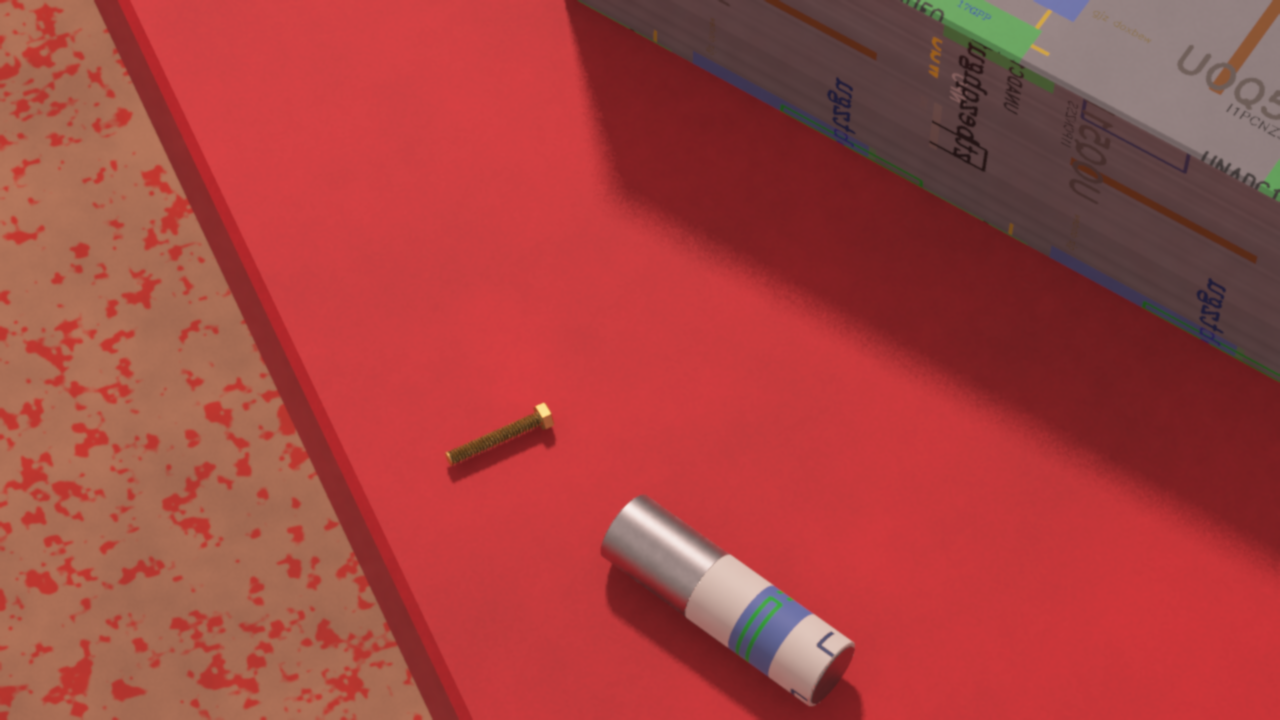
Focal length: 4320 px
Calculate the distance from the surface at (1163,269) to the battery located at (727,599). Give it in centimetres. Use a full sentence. The real-world distance between the surface at (1163,269) and the battery located at (727,599) is approximately 11.1 centimetres.
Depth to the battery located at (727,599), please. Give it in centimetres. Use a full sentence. The estimated depth of the battery located at (727,599) from the camera is 79.8 centimetres.
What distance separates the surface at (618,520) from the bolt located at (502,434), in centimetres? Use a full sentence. The straight-line distance between the surface at (618,520) and the bolt located at (502,434) is 3.5 centimetres.
